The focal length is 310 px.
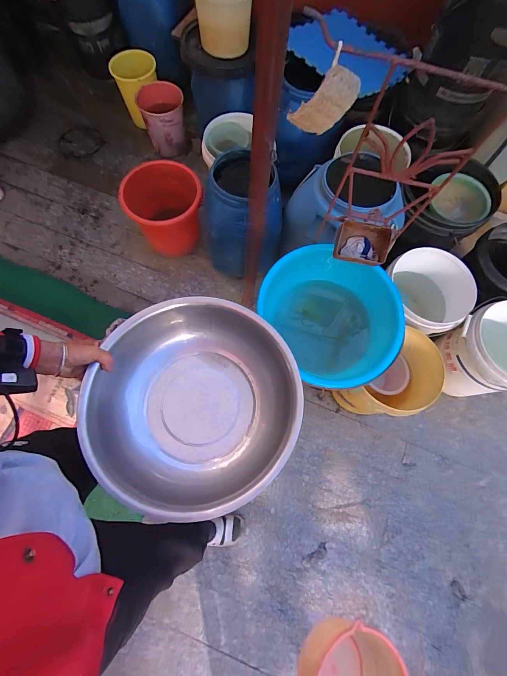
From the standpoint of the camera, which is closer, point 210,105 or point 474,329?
point 474,329

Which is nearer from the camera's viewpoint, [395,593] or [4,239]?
[395,593]

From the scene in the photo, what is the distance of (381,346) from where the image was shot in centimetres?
79.8

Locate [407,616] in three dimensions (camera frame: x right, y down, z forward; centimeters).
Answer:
(52.2, 94.1, 104.0)

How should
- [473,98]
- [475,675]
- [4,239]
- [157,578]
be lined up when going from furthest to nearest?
[4,239] → [473,98] → [475,675] → [157,578]

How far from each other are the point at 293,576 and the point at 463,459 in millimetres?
781

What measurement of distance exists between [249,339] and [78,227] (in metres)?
1.310

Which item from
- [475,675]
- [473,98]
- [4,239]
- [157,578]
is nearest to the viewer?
[157,578]

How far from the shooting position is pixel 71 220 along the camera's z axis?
1.500 m

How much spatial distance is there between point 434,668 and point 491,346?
109.6cm

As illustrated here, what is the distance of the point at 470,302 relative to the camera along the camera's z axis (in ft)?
3.883

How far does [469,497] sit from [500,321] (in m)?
0.673

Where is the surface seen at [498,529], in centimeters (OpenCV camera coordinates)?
(89.7, 70.2, 112.8)

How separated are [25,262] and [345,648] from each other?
68.11 inches

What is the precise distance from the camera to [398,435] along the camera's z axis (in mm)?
1227

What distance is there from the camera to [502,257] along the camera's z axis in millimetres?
1246

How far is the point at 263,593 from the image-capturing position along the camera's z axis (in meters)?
1.051

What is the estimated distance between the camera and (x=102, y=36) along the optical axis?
1656 mm

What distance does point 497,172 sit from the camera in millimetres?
1221

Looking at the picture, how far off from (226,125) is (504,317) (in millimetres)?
1342

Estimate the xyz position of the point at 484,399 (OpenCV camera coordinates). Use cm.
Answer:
(95.6, 25.5, 127.3)

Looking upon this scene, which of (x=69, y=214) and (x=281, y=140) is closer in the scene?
(x=281, y=140)

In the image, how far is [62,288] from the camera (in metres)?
1.326
